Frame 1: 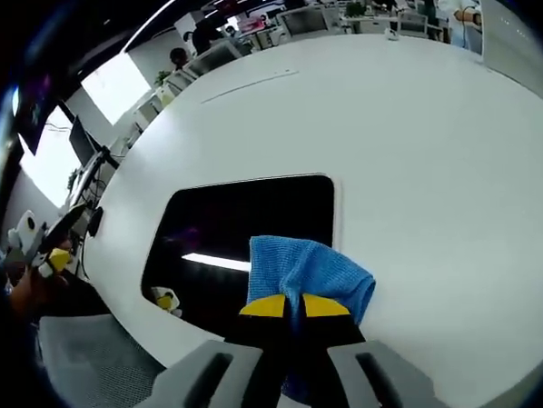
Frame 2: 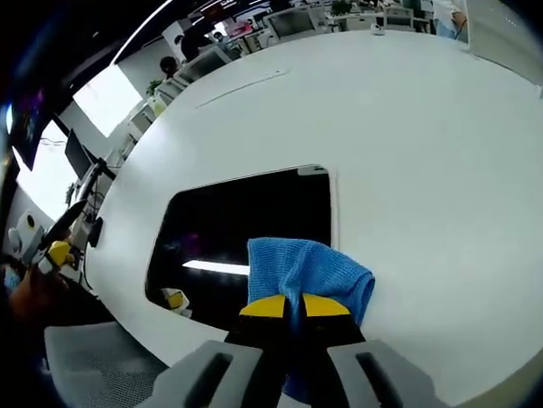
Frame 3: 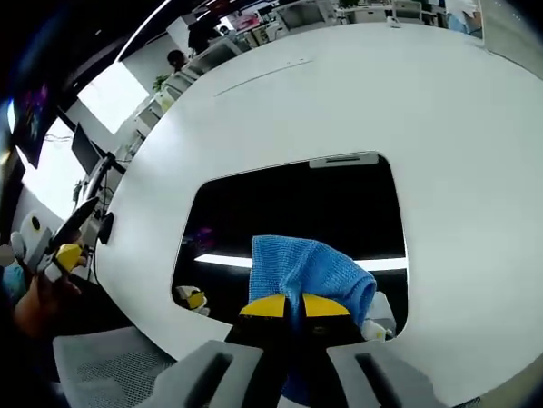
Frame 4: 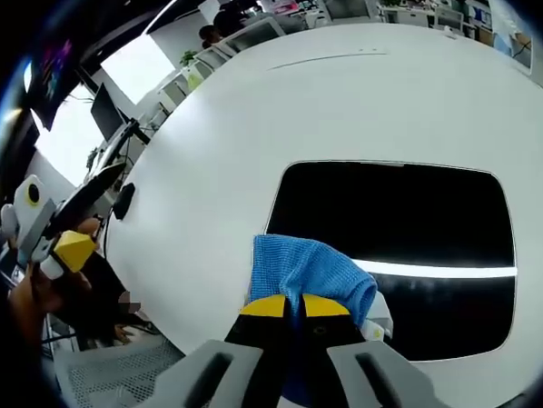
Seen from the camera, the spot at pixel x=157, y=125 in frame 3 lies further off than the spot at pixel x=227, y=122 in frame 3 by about 422 millimeters.
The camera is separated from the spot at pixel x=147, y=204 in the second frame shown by 309 millimeters.
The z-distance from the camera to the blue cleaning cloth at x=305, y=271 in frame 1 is 110 millimeters.
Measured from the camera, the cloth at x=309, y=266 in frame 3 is 111 millimeters away.
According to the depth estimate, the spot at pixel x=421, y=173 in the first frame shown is 141 millimeters from the camera.
